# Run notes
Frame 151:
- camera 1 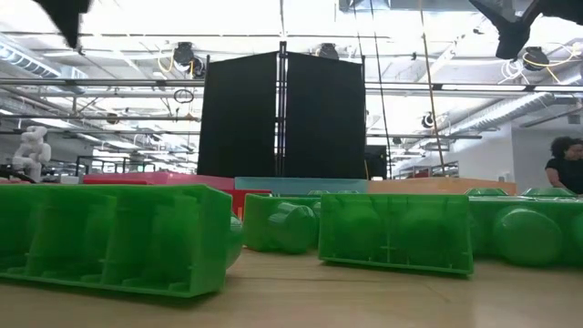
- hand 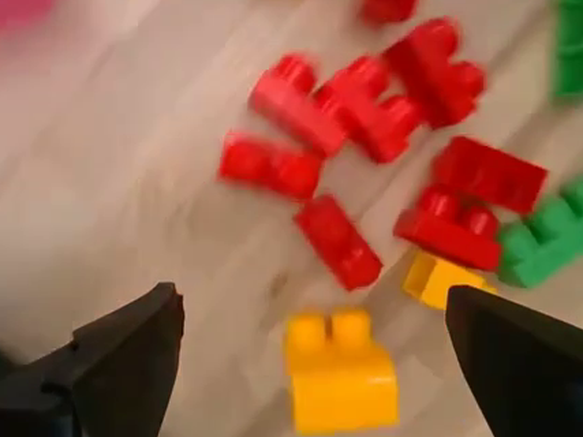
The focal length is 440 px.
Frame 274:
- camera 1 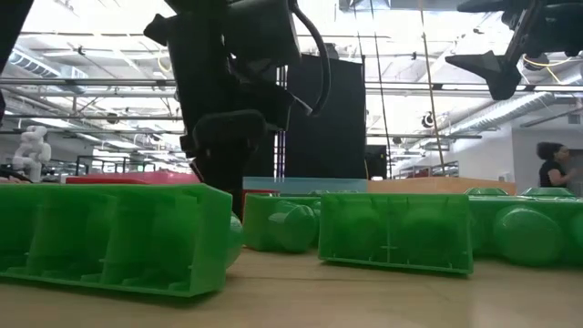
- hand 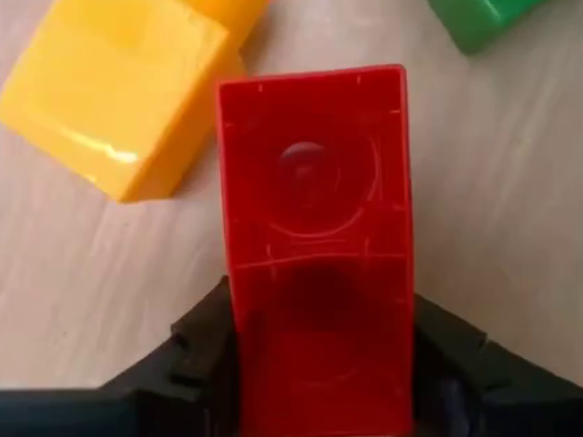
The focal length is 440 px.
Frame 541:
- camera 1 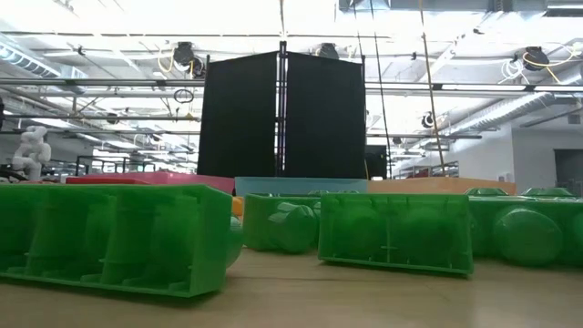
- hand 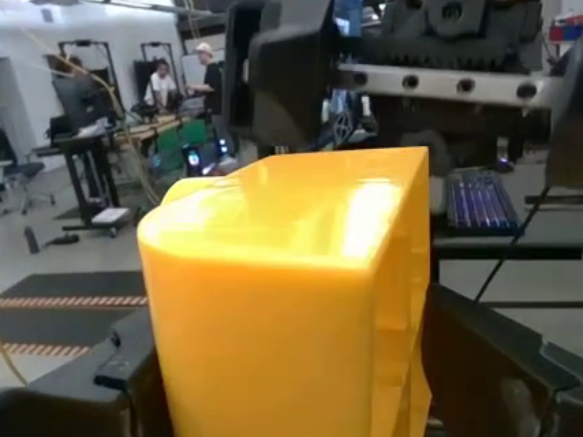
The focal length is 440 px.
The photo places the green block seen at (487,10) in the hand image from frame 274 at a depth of 93 mm.
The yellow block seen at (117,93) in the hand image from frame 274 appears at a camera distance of 82 mm.
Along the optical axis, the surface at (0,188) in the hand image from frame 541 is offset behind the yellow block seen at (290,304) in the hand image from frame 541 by 5458 mm.
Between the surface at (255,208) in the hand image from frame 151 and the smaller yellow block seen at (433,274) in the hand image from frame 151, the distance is 126 mm.
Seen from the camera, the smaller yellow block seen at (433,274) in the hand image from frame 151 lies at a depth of 294 mm.
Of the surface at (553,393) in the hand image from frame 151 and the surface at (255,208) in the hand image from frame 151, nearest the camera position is the surface at (553,393) in the hand image from frame 151.
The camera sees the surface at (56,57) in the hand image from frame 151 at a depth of 273 mm.
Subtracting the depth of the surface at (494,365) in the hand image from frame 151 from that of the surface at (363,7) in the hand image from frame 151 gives 206 mm.
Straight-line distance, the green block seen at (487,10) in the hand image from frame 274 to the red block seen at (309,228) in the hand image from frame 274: 61 mm.
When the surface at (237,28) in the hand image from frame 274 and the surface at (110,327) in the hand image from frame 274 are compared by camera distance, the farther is the surface at (110,327) in the hand image from frame 274.
